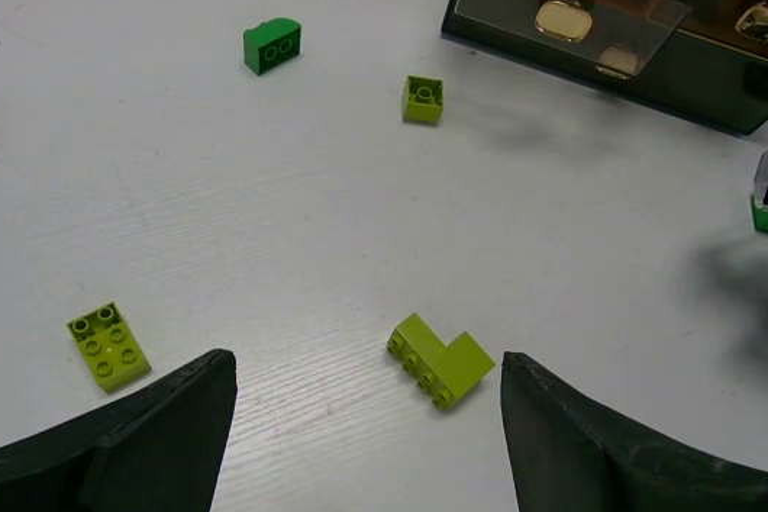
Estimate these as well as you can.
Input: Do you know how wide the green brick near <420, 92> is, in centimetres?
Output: 3.6
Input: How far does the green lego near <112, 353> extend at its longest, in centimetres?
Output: 5.1
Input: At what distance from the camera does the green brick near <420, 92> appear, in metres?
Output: 0.492
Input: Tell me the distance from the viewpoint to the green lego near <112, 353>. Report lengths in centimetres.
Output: 35.6
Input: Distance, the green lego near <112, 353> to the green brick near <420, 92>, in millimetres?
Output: 324
